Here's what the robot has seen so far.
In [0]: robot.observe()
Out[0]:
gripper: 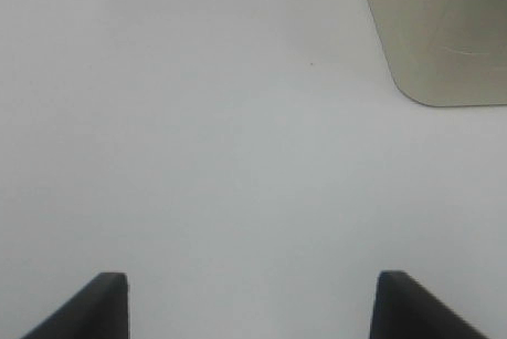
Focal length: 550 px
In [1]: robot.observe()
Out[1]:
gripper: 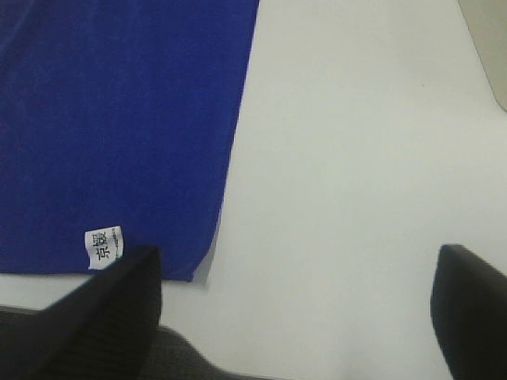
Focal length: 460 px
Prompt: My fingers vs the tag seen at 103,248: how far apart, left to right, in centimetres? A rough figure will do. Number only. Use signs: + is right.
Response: -14

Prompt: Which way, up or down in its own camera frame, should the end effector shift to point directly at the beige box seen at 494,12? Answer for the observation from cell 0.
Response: up

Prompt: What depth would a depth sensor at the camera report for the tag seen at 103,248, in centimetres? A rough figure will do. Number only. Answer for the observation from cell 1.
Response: 34

